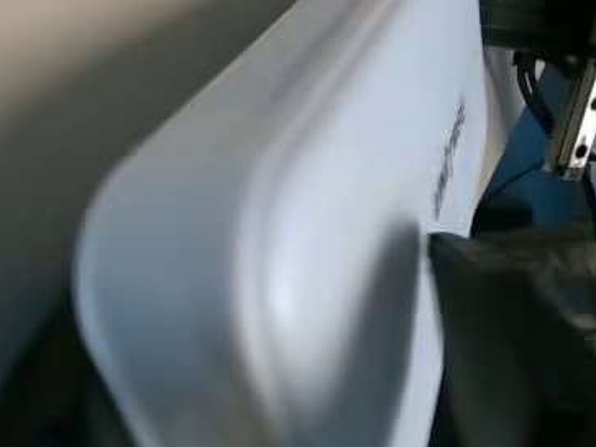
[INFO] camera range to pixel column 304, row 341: 9 centimeters.
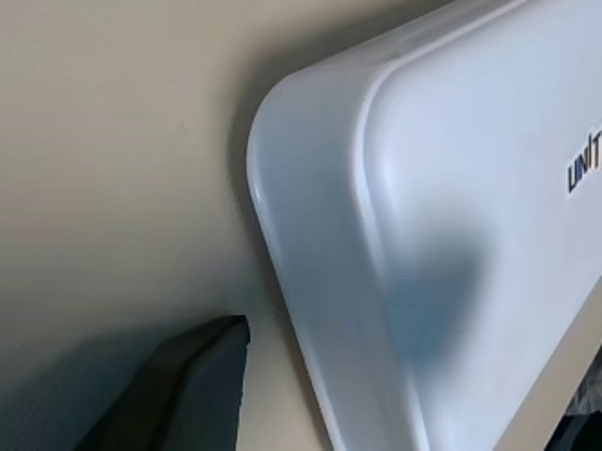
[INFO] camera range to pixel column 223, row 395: 11 centimeters.
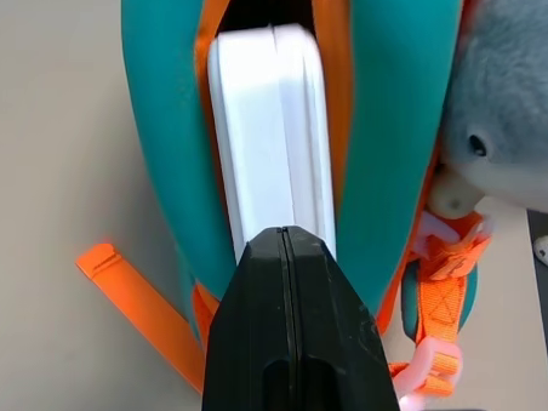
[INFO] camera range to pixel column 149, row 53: 12 centimeters.
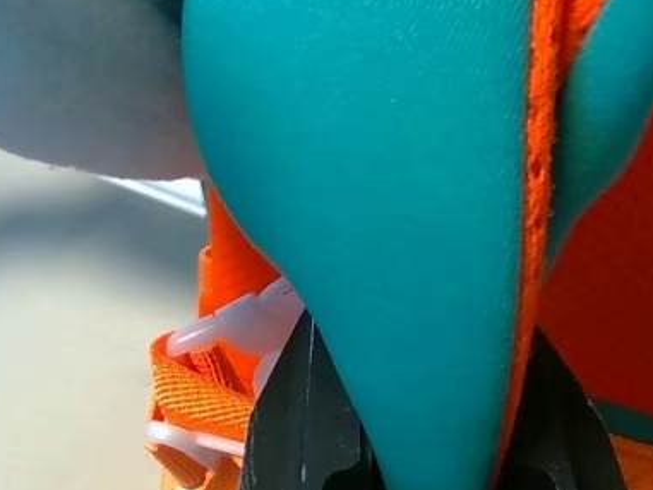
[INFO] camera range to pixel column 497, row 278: 6 centimeters.
